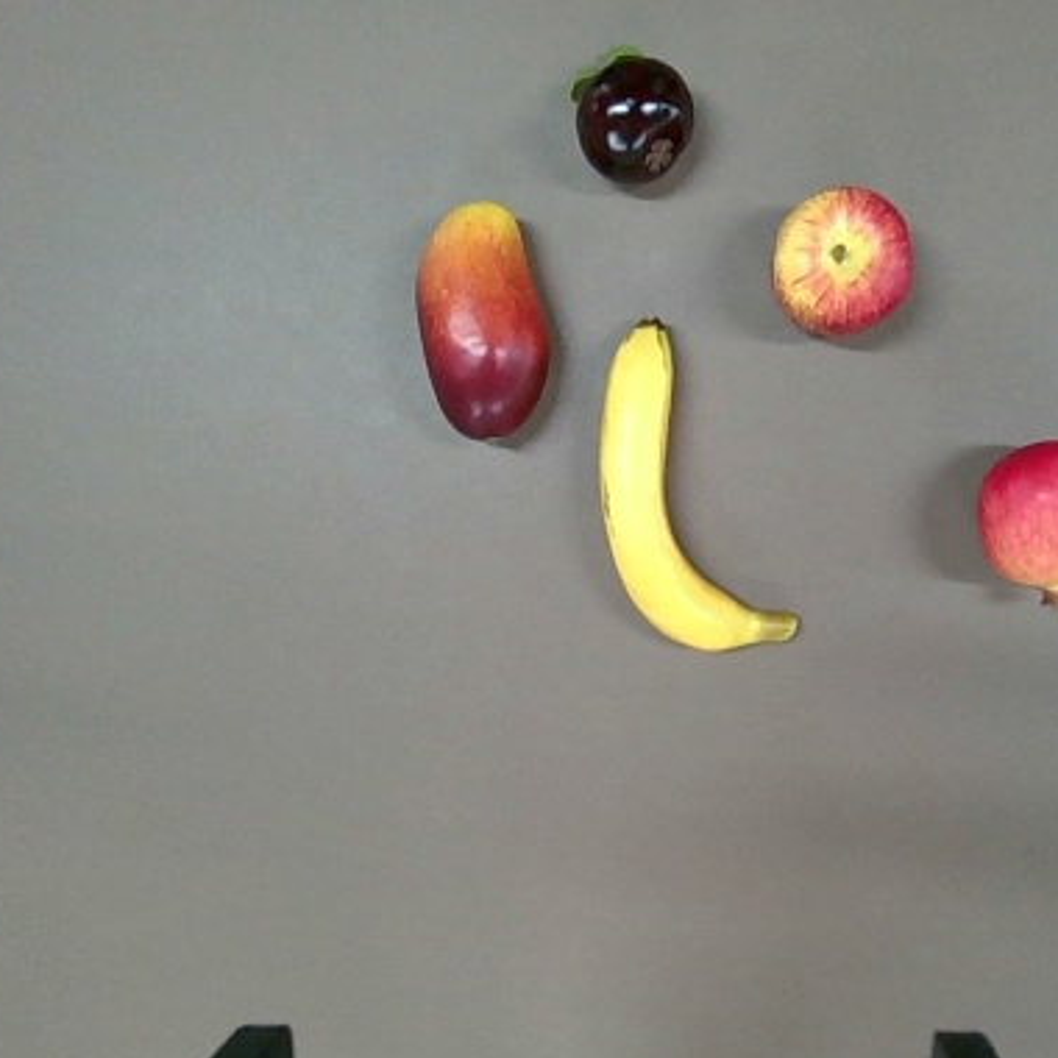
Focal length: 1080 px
Teleop here, how wide is the apple seen at 842,271 so I can set the jaws? I need it in cm. Roughly is fine.
=> It's about 7 centimeters across.
How far from the camera would you say the apple seen at 842,271 is? I need it in cm. Roughly is fine.
=> Its depth is about 53 centimeters.
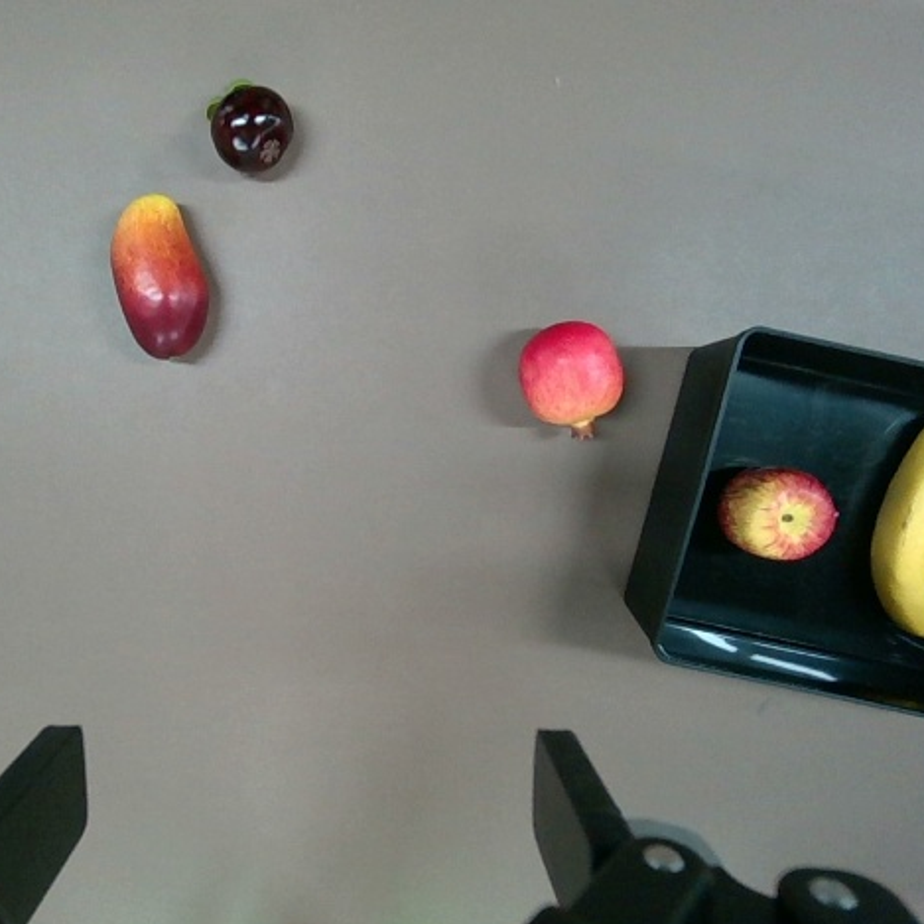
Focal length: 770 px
Teleop here, how wide is the small red fruit seen at 572,365 so I can set the jaws? I need it in cm. Roughly is fine.
=> It's about 8 centimeters across.
How far from the camera would you say the shallow rectangular black plastic box is? I need it in cm. Roughly is fine.
=> Its depth is about 61 centimeters.
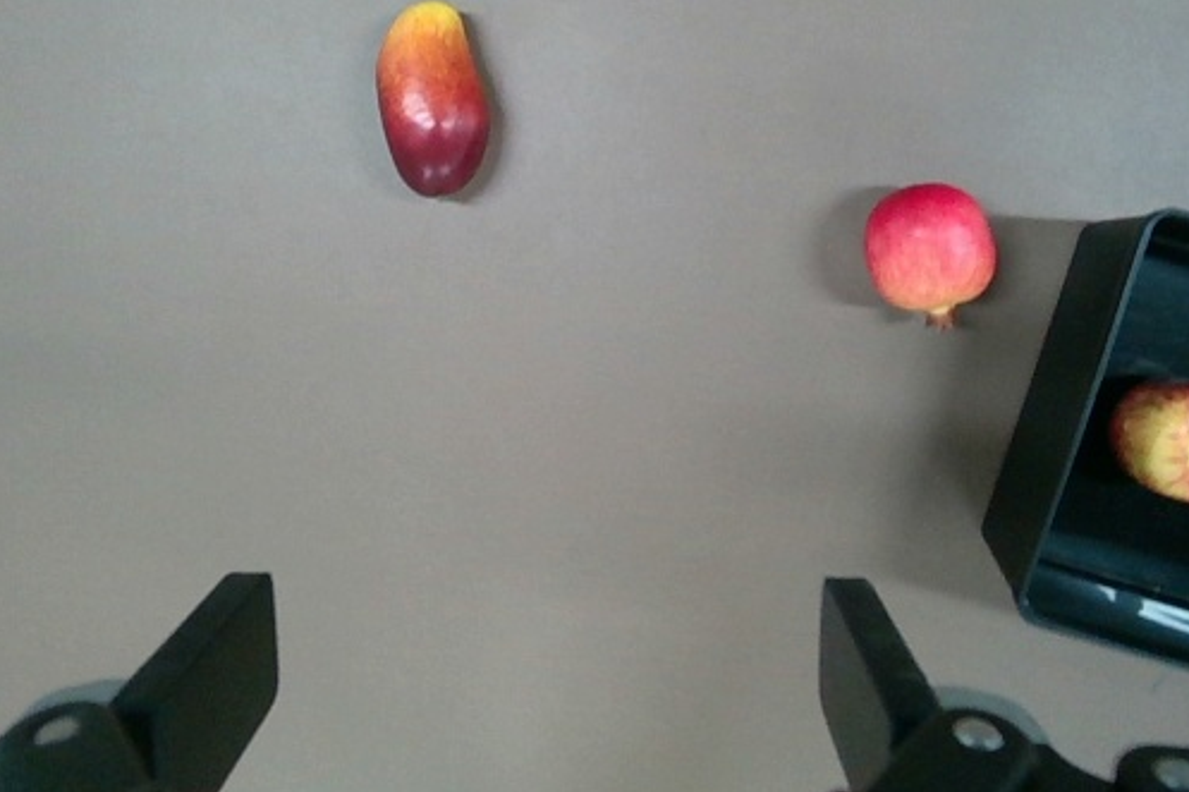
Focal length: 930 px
How far from the camera would you say the small red fruit seen at 929,247 is? I need it in cm. Roughly is fine.
=> Its depth is about 53 centimeters.
